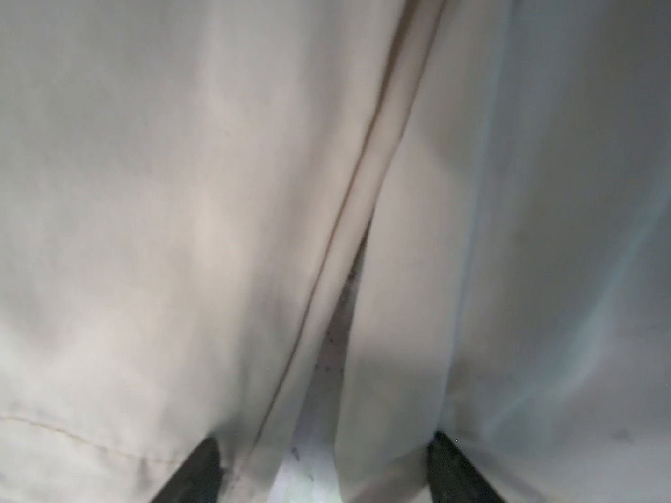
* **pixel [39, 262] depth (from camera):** 2.9 inches
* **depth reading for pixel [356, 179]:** 2.8 inches
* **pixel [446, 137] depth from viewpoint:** 2.8 inches
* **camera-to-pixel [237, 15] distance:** 2.6 inches
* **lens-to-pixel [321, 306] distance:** 3.0 inches
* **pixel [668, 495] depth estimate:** 3.9 inches
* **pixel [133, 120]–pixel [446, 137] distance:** 2.7 inches
